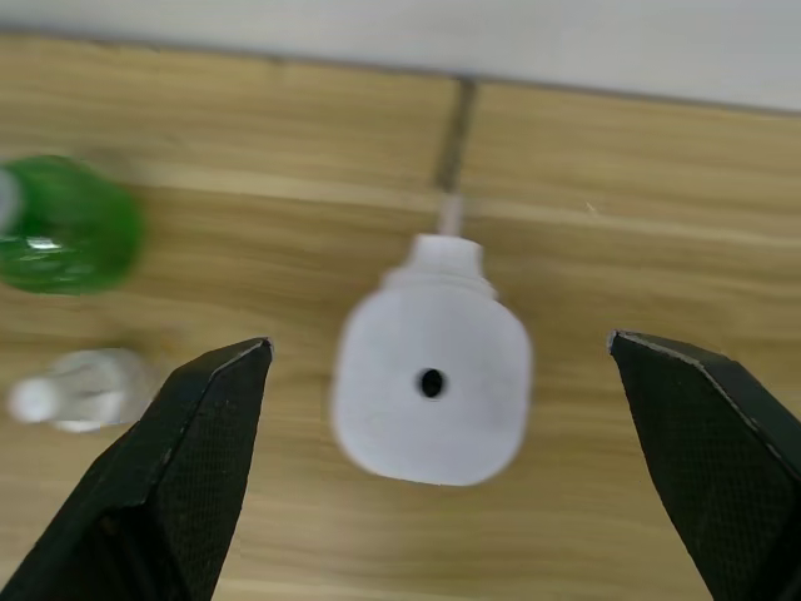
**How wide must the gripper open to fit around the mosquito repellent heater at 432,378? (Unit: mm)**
54

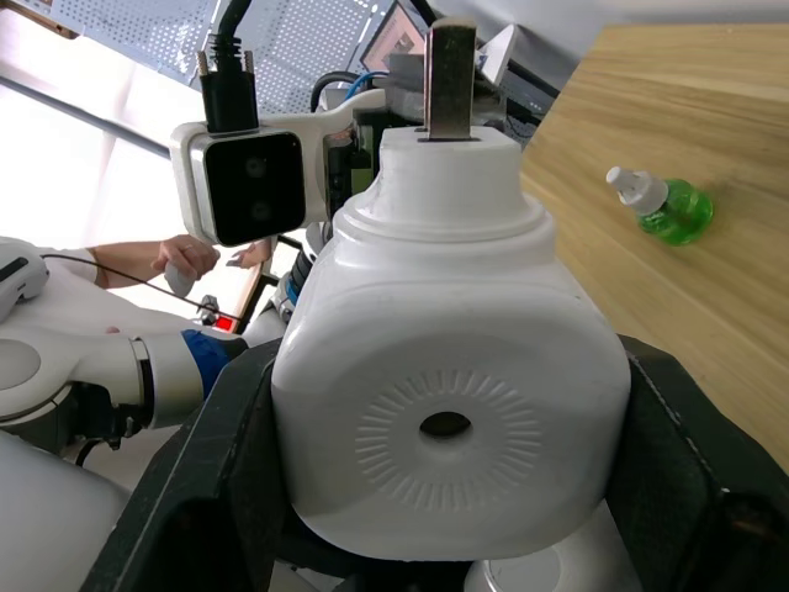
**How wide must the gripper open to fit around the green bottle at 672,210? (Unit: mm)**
42

